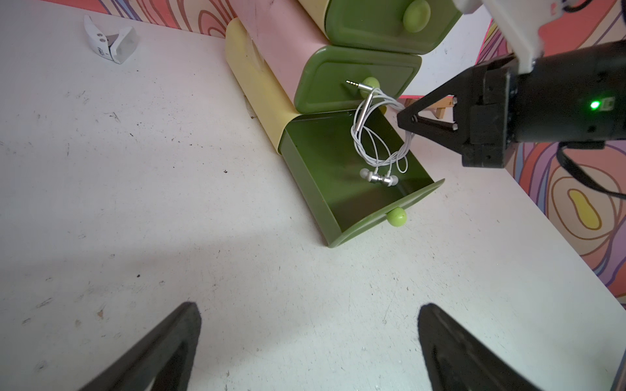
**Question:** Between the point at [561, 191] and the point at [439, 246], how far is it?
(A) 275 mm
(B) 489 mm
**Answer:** (B)

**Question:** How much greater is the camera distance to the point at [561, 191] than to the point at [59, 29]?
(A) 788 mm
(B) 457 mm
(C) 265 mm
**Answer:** (C)

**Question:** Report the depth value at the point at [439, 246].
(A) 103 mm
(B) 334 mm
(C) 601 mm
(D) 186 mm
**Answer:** (B)

